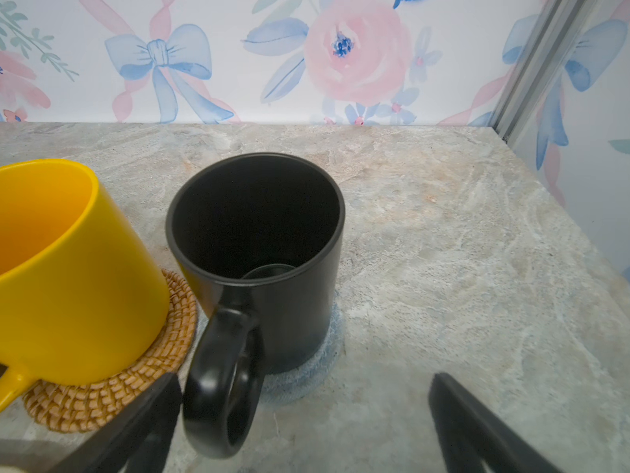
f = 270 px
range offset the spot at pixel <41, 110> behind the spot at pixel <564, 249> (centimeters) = 16
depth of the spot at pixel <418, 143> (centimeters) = 36
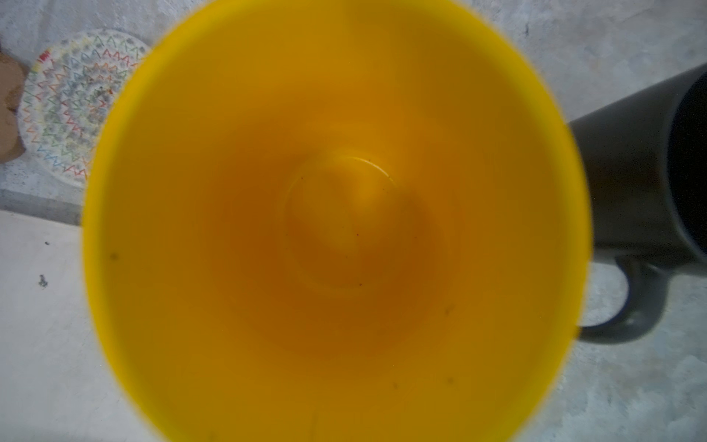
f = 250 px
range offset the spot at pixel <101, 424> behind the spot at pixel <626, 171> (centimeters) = 7
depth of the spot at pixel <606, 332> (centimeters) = 12
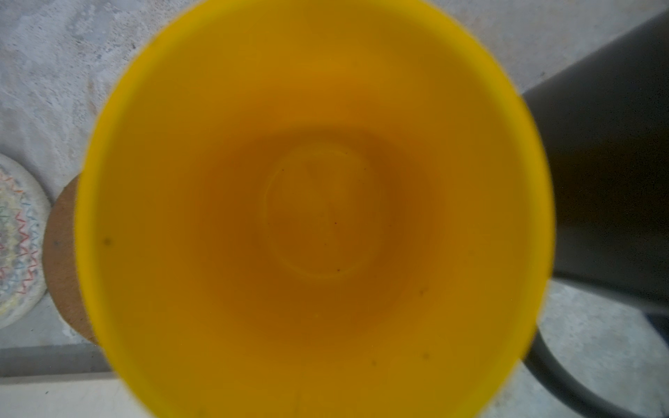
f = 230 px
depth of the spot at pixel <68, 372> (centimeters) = 15
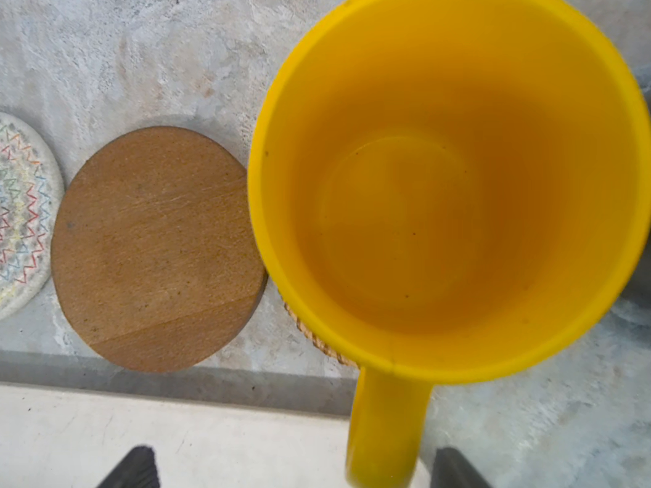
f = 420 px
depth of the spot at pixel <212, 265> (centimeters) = 19
